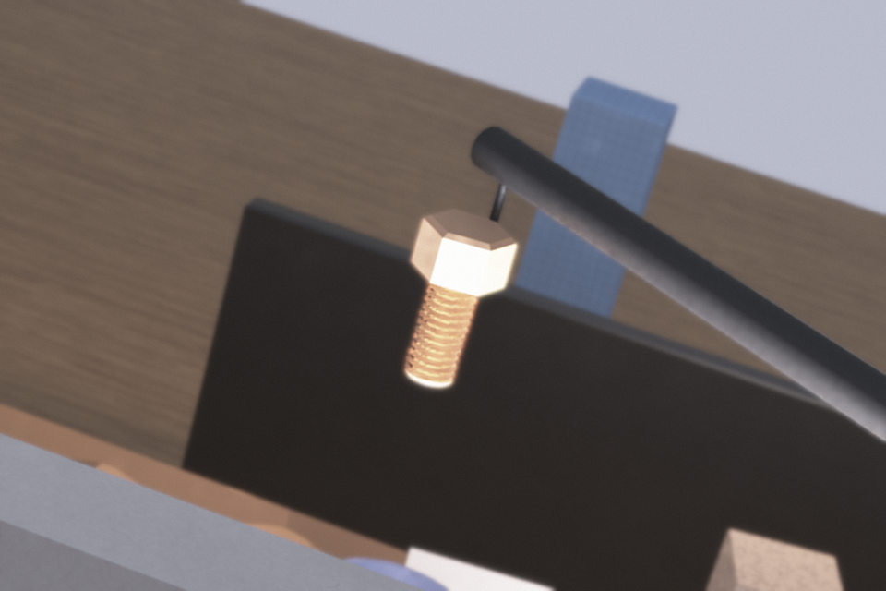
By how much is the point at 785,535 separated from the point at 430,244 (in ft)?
6.547

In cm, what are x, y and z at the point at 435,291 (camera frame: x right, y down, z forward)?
(-0.2, -0.1, 45.2)

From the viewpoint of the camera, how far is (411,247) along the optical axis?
169.29 inches

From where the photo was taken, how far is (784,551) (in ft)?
3.757

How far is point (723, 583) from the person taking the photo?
3.706ft

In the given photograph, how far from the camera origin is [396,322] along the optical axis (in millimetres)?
2413

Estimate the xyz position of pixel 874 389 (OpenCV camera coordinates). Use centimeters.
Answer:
(8.0, 1.7, 37.4)

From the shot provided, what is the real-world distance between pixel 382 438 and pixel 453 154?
2.539m

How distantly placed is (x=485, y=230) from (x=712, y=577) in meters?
0.747

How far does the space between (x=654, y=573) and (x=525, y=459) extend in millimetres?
209

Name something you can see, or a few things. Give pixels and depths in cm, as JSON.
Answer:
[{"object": "bolt", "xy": [455, 281], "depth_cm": 44.5}]

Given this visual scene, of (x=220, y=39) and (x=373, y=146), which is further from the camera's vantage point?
(x=220, y=39)

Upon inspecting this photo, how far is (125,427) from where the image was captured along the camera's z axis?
127.76 inches

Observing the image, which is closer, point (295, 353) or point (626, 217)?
point (626, 217)

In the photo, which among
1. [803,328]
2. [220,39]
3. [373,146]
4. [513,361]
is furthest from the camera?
[220,39]

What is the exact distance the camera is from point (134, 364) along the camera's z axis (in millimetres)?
3457

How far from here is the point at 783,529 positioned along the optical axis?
2376 millimetres

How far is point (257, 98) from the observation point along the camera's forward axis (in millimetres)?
4948
